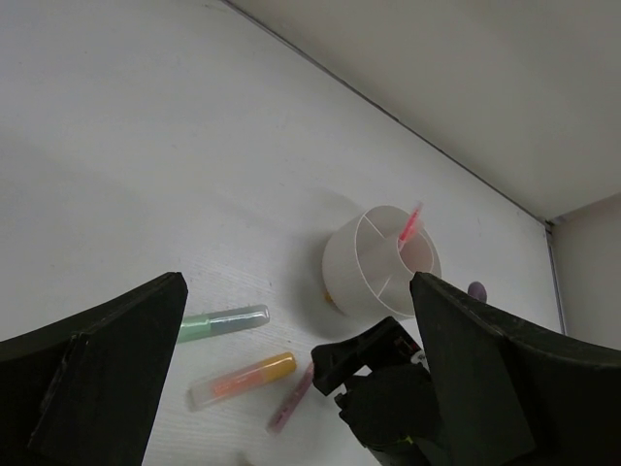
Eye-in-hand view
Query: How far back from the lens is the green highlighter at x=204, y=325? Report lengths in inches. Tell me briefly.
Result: Around 15.6 in.
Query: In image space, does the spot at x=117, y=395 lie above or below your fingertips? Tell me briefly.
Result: The spot at x=117, y=395 appears below the fingertips in the image.
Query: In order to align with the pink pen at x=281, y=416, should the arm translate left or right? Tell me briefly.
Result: That's left.
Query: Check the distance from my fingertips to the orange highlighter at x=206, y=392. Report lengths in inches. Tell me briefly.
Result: Something like 11.3 in.
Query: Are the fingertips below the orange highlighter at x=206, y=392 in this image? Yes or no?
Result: No.
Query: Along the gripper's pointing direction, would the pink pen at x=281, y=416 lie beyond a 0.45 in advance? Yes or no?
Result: Yes.
